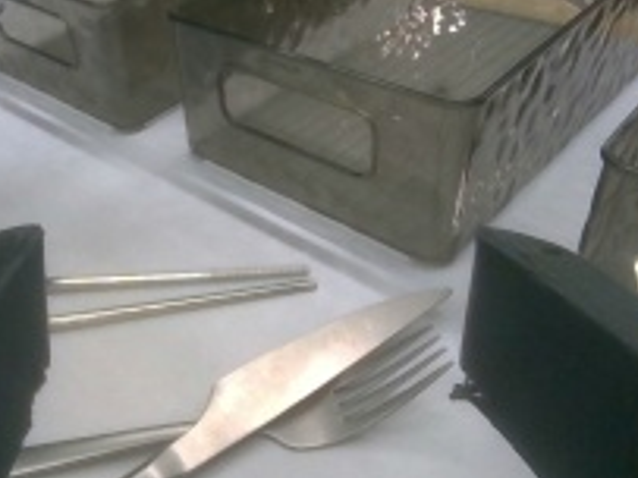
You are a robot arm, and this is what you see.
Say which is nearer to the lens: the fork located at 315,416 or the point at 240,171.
The fork located at 315,416 is nearer the lens.
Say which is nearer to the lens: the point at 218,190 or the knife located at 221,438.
The knife located at 221,438 is nearer the lens.
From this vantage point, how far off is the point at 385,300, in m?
Around 0.268 m.
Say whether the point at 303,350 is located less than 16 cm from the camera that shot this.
nope
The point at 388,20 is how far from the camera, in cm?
46.8 cm, roughly.
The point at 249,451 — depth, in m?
It's roughly 0.224 m from the lens.
